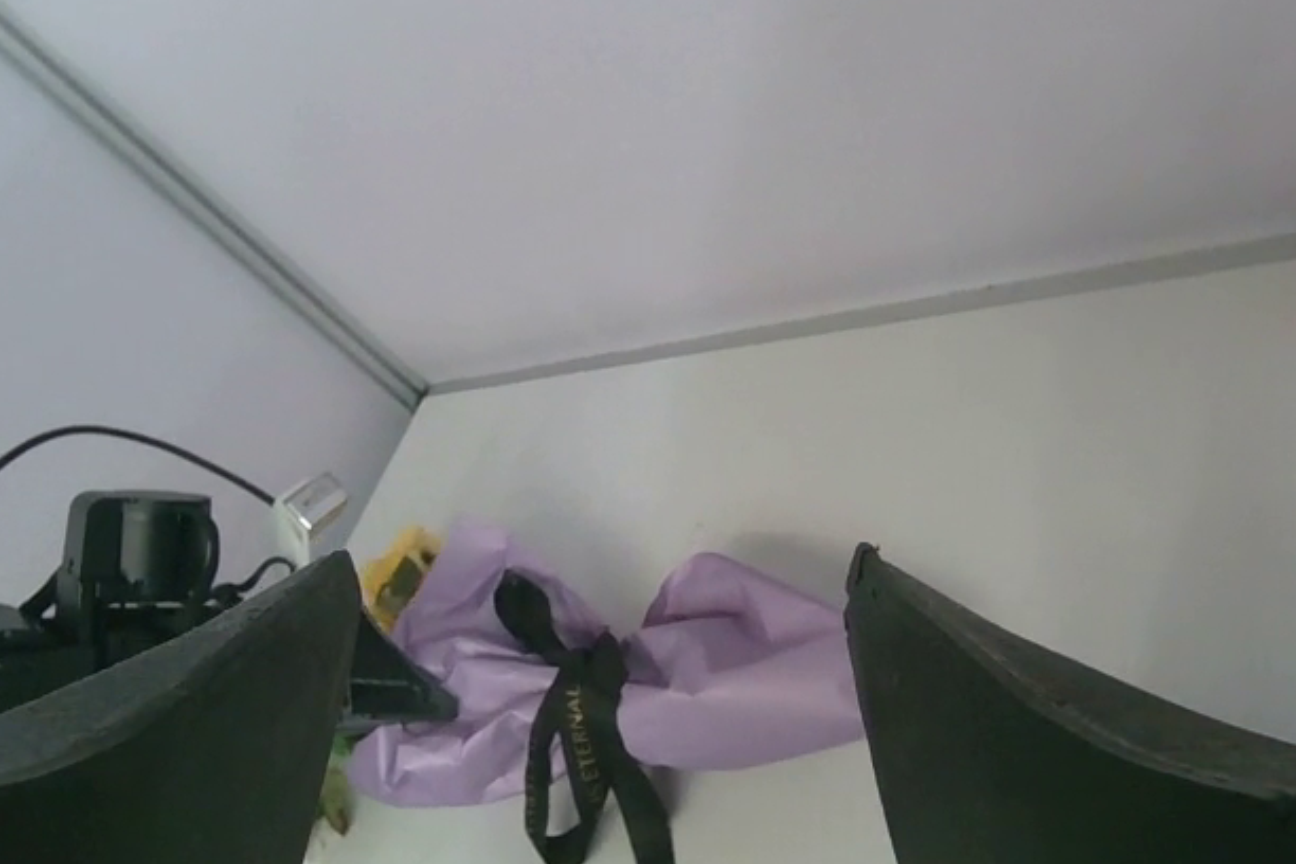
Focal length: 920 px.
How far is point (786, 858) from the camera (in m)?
0.496
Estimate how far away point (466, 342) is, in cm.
96.6
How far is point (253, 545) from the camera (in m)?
0.950
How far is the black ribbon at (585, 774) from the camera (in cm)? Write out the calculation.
Actual size ≈ 7.3 cm
Edges: (526, 784), (641, 766)
Apparent size = √((641 − 526)² + (784 − 766)²) = 116 px
Distance = focal length × actual size ÷ apparent size = 920 × 7.3 ÷ 116 = 57.9 cm
